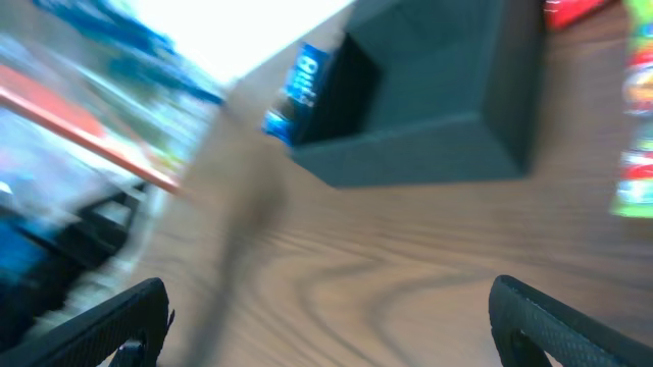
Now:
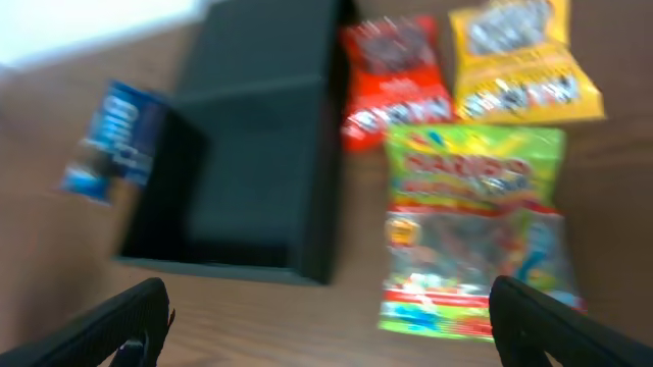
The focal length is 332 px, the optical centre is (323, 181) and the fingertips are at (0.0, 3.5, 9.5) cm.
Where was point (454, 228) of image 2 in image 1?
out of view
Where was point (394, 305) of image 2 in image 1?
[640, 184]
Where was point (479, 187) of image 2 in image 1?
out of view
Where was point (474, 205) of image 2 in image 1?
out of view
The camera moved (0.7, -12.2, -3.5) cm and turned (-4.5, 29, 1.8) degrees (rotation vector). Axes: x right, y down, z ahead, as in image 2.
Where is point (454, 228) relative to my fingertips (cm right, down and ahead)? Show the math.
In image 1: out of view, so can't triangulate
Estimated depth ~ 27.2 cm
Right of the camera = (x - centre x) * depth / focal length = (454 - 323) * 27.2 / 332 = 10.7 cm
Down from the camera = (y - centre y) * depth / focal length = (228 - 181) * 27.2 / 332 = 3.9 cm
From the fingertips = (right, down, depth) - fingertips = (10.7, 3.9, 27.2) - (0.0, 3.5, 9.5) = (10.7, 0.4, 17.7) cm
Between the fingers? no
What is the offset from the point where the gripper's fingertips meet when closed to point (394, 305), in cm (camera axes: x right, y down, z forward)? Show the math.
In image 1: (640, 184)
Lens distortion: small
Corrected for the turn = (640, 184) rotated by (4.5, -29, -1.8) degrees = (410, 155)
Shift in y = 155 - 305 = -150 px
Pixels from centre = 155 - 181 = -26 px
Depth = (focal length * move down - pixels from centre * move ahead) / shift = (332 * (-12.2) - (-26) * (-3.5)) / (-150) = (-4050.4 - 91) / (-150) = -4141.4 / (-150) = 27.6 cm
Right of the camera = (x - centre x) * depth / focal length = (394 - 323) * 27.6 / 332 = 5.9 cm
Down from the camera = (y - centre y) * depth / focal length = (305 - 181) * 27.6 / 332 = 10.3 cm
From the fingertips = (right, down, depth) - fingertips = (5.9, 10.3, 27.6) - (0.0, 3.5, 9.5) = (5.9, 6.8, 18.1) cm
Between the fingers? no
